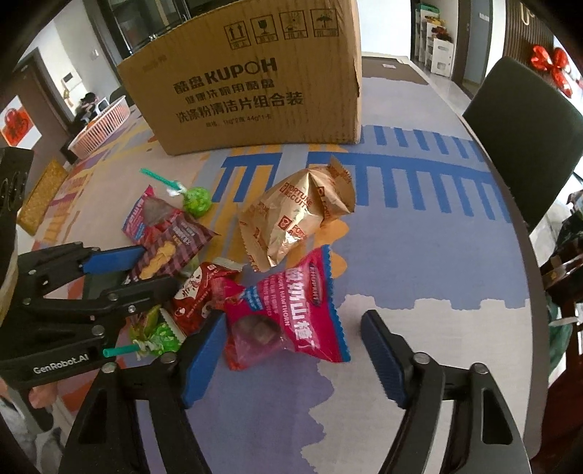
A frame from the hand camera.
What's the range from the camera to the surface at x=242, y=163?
About 204 millimeters
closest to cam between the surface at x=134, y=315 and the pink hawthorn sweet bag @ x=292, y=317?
The pink hawthorn sweet bag @ x=292, y=317
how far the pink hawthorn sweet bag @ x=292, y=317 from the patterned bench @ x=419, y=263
About 92 millimeters
